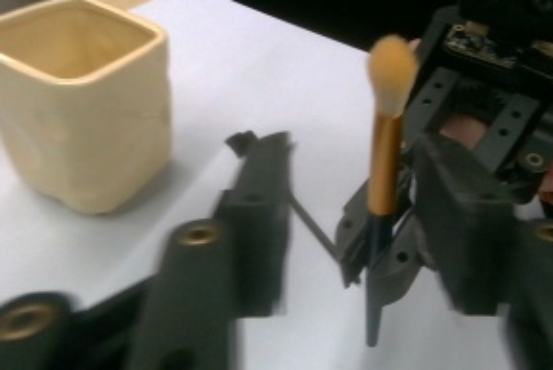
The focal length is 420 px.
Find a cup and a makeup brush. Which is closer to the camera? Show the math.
Cup: pixel (67, 56), depth: about 28.1 cm
Makeup brush: pixel (391, 60), depth: about 7.8 cm
Comparison: 7.8 < 28.1
Closer: makeup brush
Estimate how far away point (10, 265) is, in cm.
24.1
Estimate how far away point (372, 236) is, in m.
0.117
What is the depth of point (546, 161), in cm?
13.6
